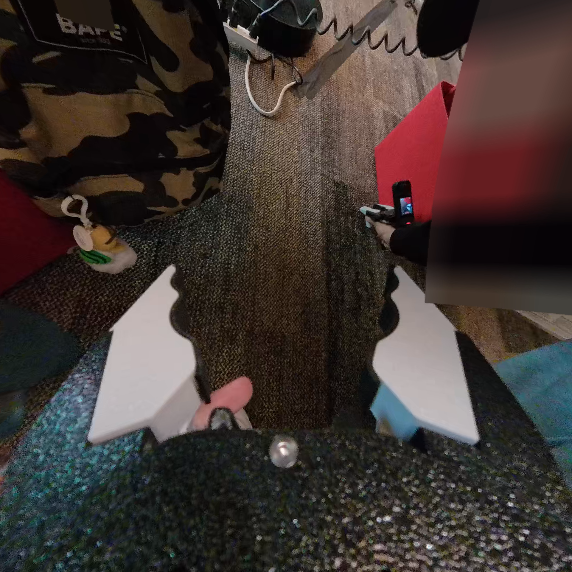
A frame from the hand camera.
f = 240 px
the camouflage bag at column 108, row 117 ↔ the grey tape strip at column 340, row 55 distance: 1.12 m
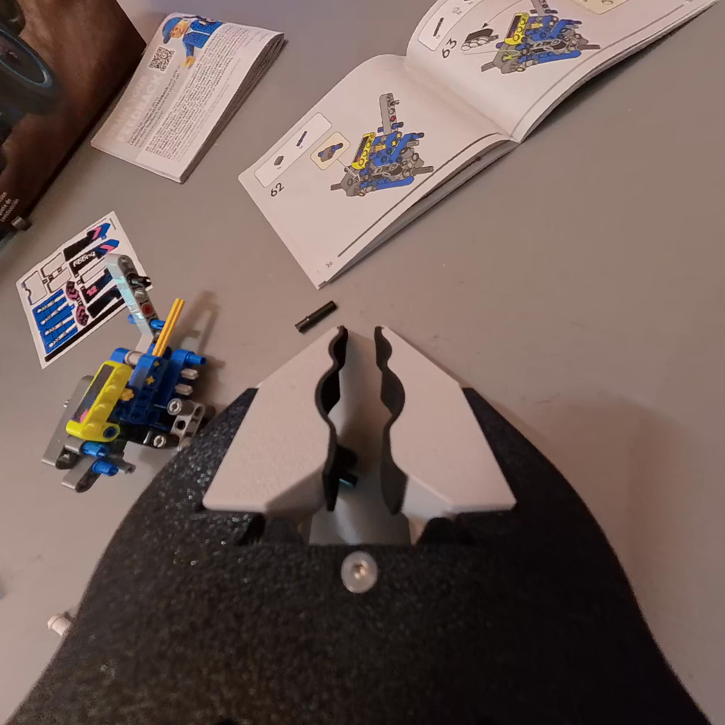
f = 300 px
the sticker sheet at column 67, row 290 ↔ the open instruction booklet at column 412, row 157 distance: 0.23 m
